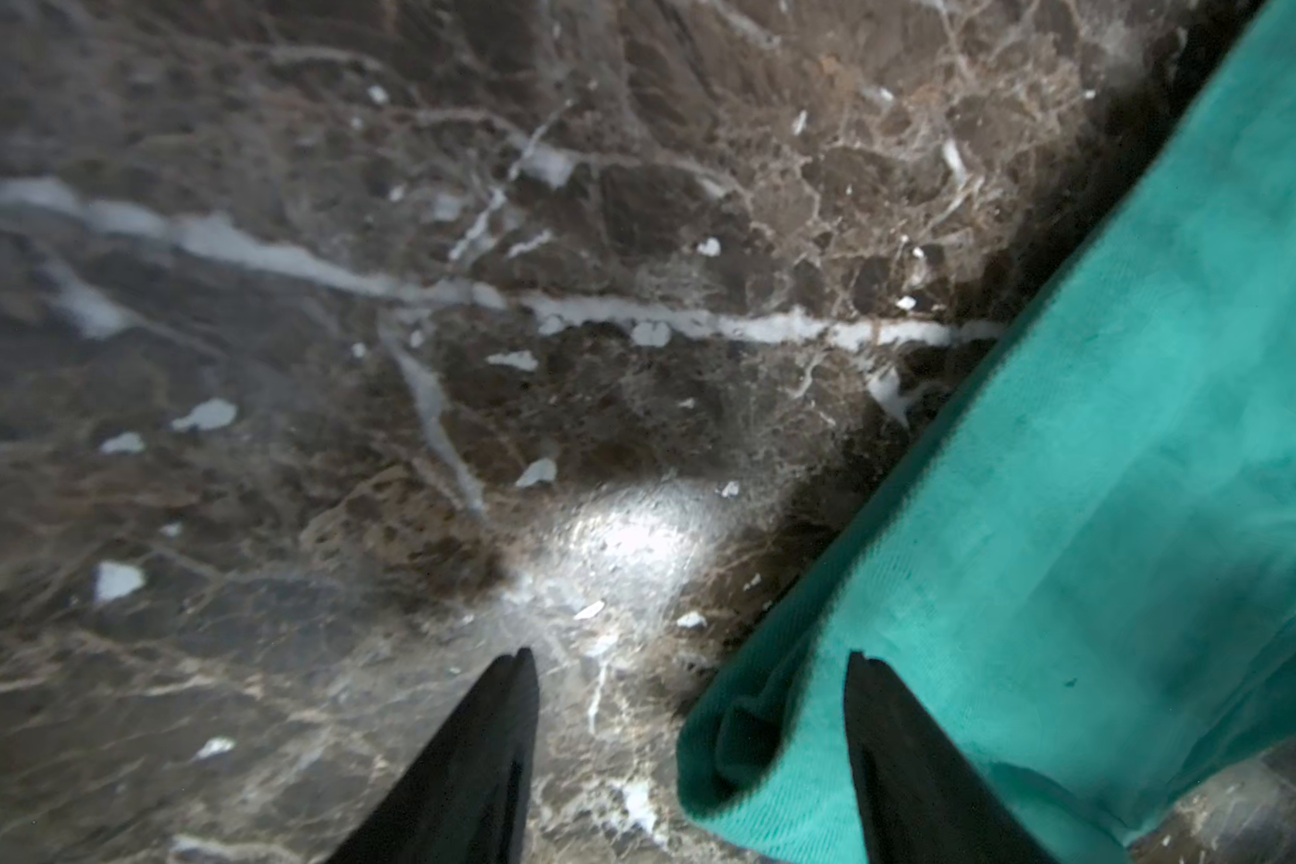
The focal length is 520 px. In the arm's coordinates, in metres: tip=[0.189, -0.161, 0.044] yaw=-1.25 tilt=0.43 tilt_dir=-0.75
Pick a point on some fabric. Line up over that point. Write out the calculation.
Fabric: pixel (1119, 557)
Where the gripper would land: (653, 579)
Offset right in the image ≈ 0.143 m
Offset up in the image ≈ -0.016 m (as if seen from straight overhead; perspective puts the point's pixel above the landing spot)
Image right, in the arm's axes = (cos(yaw), sin(yaw)) = (cos(-1.25), sin(-1.25)) = (0.315, -0.949)
Image up, in the arm's axes = (-sin(yaw), cos(yaw)) = (0.949, 0.315)
Move = offset right · image right + offset up · image up = 0.143 · (0.315, -0.949) + (-0.016) · (0.949, 0.315) = (0.030, -0.141) m
Goal = tip + move = (0.189, -0.161) + (0.030, -0.141) = (0.219, -0.302) m
Length of the move = √(0.030² + (-0.141)²) = 0.144 m
Already lined up (within 0.02 m)? 0.144 ≥ 0.02, so no
